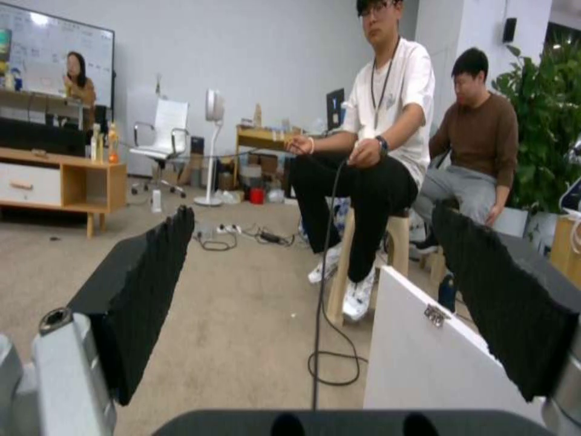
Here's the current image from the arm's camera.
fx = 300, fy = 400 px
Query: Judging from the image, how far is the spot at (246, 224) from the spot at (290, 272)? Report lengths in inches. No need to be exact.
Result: 39in.
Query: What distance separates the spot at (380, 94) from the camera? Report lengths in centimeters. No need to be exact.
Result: 139cm.
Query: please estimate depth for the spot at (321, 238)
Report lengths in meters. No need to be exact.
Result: 1.49m.
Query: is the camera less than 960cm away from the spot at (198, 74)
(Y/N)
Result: Y.
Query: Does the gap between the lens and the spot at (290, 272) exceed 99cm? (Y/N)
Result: Y.
